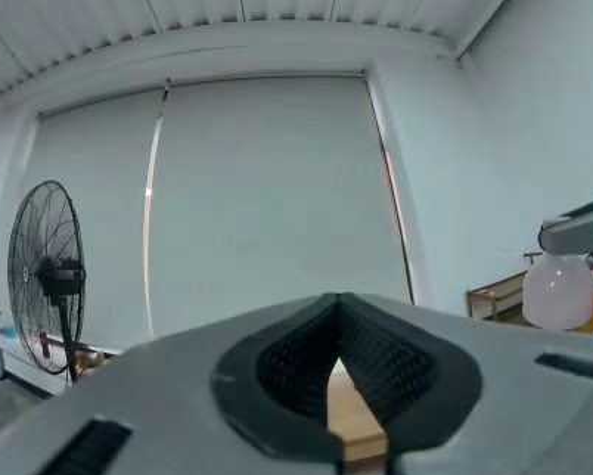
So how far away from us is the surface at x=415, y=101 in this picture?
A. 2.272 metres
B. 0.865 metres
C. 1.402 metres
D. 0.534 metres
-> C
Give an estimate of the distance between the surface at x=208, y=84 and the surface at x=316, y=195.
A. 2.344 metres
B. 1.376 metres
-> B
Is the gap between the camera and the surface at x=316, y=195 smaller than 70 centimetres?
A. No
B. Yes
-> A
